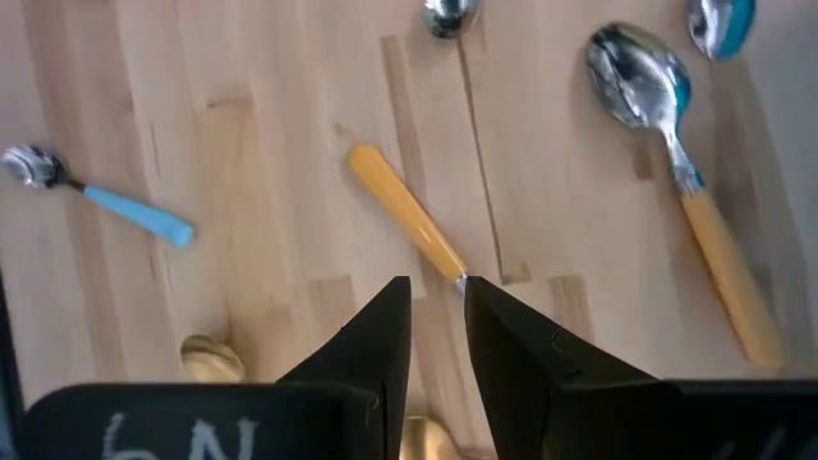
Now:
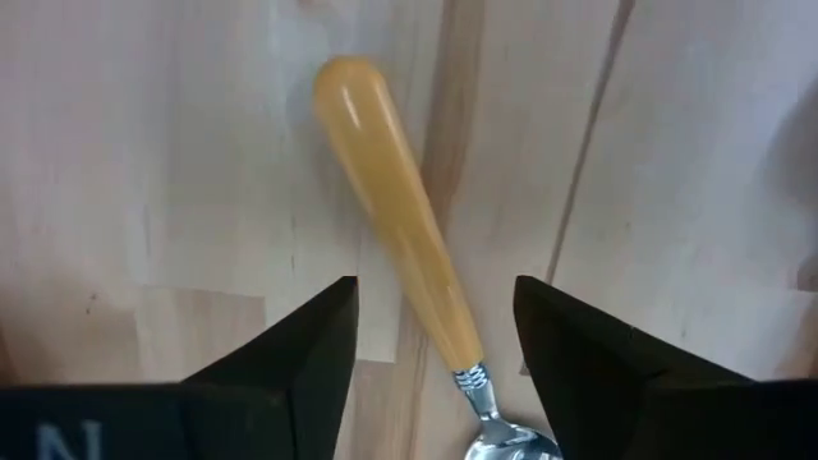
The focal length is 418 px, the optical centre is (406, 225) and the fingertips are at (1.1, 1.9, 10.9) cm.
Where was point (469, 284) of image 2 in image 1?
[449, 232]
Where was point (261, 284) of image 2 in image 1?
[346, 267]
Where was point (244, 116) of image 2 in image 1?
[326, 185]
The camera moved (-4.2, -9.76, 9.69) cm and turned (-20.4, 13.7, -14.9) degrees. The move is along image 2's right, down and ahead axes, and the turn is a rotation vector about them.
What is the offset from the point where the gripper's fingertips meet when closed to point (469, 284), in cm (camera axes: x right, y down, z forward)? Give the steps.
Match in image 1: (449, 232)
Lens distortion: small
With the camera's turn undone = (449, 232) rotated by (20.4, -13.7, 14.9) degrees = (365, 76)
Parallax in y = 76 - 284 = -208 px
Pixels from centre = 76 - 225 = -149 px
Depth = (focal length * move down - pixels from centre * move ahead) / parallax = (418 * (-9.76) - (-149) * 9.69) / (-208) = (-4079.68 - (-1443.81)) / (-208) = -2635.87 / (-208) = 12.7 cm
Right of the camera = (x - centre x) * depth / focal length = (469 - 406) * 12.7 / 418 = 1.9 cm
Down from the camera = (y - centre y) * depth / focal length = (284 - 225) * 12.7 / 418 = 1.8 cm
Offset = (right, down, depth) - fingertips = (1.9, 1.8, 12.7) - (1.1, 1.9, 10.9) = (0.8, -0.1, 1.8) cm
Between the fingers? no
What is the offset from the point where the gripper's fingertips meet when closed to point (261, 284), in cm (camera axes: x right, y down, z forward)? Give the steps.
Match in image 1: (346, 267)
Lens distortion: small
With the camera's turn undone = (346, 267) rotated by (20.4, -13.7, 14.9) degrees = (245, 81)
Parallax in y = 81 - 284 = -203 px
Pixels from centre = 81 - 225 = -144 px
Depth = (focal length * move down - pixels from centre * move ahead) / parallax = (418 * (-9.76) - (-144) * 9.69) / (-203) = (-4079.68 - (-1395.36)) / (-203) = -2684.32 / (-203) = 13.2 cm
Right of the camera = (x - centre x) * depth / focal length = (261 - 406) * 13.2 / 418 = -4.6 cm
Down from the camera = (y - centre y) * depth / focal length = (284 - 225) * 13.2 / 418 = 1.9 cm
Offset = (right, down, depth) - fingertips = (-4.6, 1.9, 13.2) - (1.1, 1.9, 10.9) = (-5.7, 0.0, 2.3) cm
Between the fingers? no
